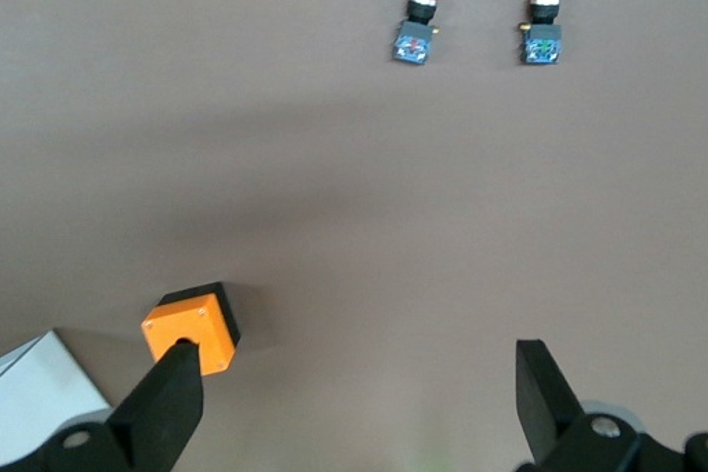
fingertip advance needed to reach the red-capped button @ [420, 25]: 15.4 inches.
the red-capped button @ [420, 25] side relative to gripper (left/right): Right.
